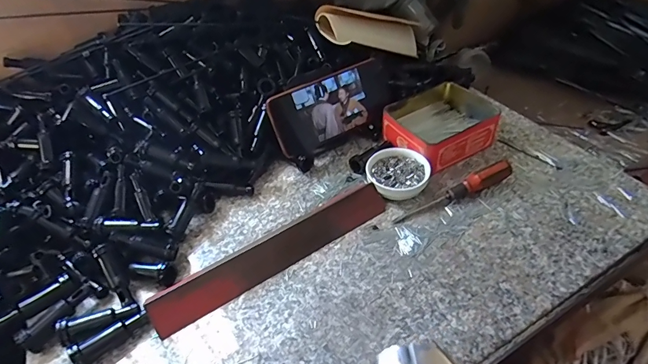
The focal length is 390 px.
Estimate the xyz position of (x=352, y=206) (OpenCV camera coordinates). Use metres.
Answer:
(0.032, 0.028, 0.441)

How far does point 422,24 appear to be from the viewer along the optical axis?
71.5 centimetres

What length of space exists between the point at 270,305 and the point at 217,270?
63 millimetres

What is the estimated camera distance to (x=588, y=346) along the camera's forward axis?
30.28 inches

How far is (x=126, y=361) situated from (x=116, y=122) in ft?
0.931

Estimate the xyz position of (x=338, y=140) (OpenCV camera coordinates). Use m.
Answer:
(0.021, -0.059, 0.553)

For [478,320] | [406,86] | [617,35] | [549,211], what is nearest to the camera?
[478,320]

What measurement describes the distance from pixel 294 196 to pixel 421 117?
23.8cm

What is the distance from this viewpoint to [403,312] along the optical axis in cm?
35.8

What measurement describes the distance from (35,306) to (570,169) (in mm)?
601

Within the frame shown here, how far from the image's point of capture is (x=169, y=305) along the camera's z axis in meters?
0.362

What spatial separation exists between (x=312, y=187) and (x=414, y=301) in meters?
0.189

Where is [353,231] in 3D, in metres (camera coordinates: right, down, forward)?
(0.032, 0.055, 0.433)

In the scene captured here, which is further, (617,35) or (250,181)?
(617,35)

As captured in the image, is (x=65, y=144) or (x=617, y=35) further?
(x=617, y=35)

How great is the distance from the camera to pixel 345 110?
51.7 centimetres

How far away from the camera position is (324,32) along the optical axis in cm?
58.4

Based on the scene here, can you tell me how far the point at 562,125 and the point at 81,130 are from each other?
2.183 ft

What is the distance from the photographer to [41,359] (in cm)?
35.3

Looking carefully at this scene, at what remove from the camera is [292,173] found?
1.675ft

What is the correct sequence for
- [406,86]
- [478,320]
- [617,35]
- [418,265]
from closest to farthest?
[478,320] < [418,265] < [406,86] < [617,35]

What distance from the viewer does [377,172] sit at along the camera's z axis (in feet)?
1.556

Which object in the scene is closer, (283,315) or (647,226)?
(283,315)
